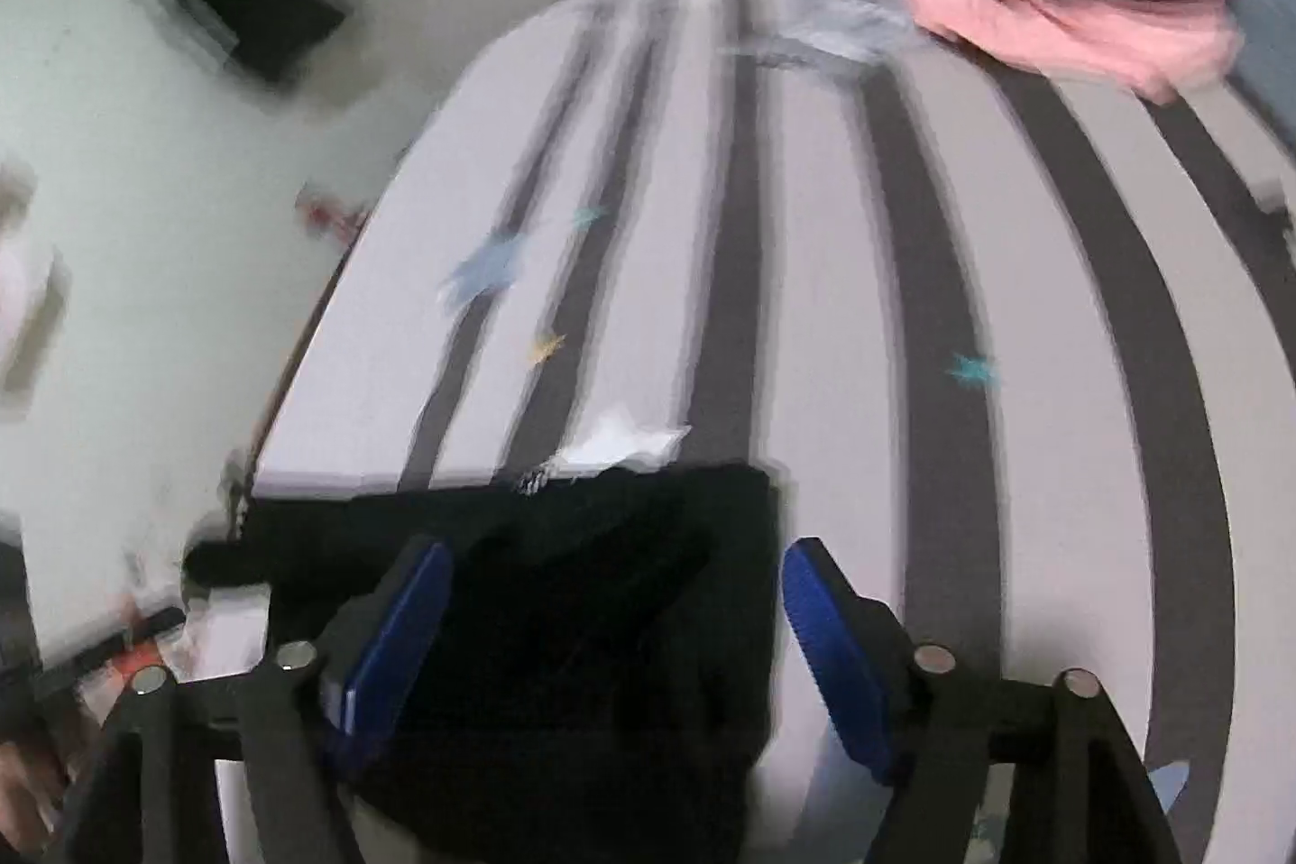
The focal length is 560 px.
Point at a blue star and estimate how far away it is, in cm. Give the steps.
Position in the image: (488, 269)
Edge pixels: (448, 307), (522, 241)
Apparent size = sqrt((522 - 448)^2 + (307 - 241)^2) = 99 px
Real size ≈ 8.2 cm
Distance = focal length * real size / apparent size = 560 * 8.2 / 99 = 46.4 cm
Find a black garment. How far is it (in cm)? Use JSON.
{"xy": [583, 730], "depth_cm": 20.9}
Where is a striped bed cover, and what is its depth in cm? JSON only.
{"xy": [1009, 322], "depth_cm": 20.6}
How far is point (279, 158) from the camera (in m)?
1.762
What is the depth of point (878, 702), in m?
0.065
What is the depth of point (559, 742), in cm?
20.9
